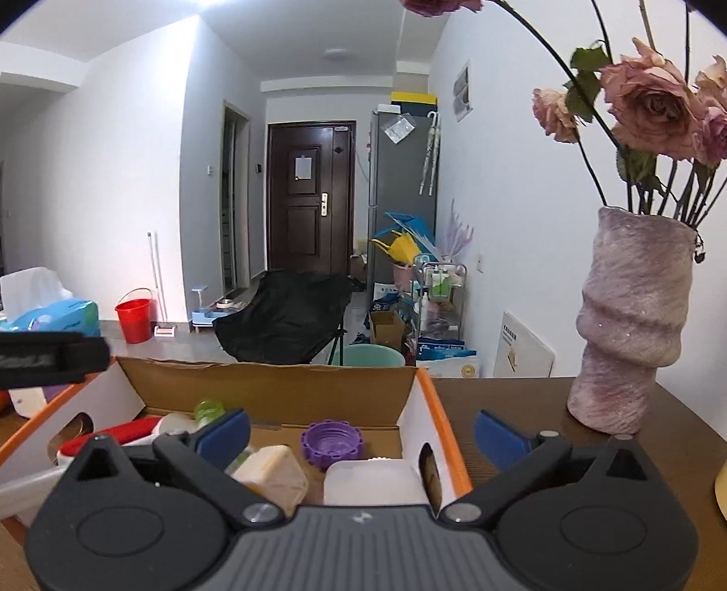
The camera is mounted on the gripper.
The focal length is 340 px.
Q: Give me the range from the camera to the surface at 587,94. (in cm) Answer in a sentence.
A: The surface at 587,94 is at a depth of 20.0 cm.
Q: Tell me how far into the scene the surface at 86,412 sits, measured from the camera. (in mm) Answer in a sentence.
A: From the lens, the surface at 86,412 is about 231 mm away.
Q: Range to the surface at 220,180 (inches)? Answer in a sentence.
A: The surface at 220,180 is at a depth of 120.4 in.
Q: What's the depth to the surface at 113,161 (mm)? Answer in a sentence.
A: The distance from the camera to the surface at 113,161 is 2163 mm.
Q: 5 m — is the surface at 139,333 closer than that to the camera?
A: Yes.
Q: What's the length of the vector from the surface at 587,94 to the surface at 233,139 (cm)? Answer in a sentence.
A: The real-world distance between the surface at 587,94 and the surface at 233,139 is approximately 397.9 cm.
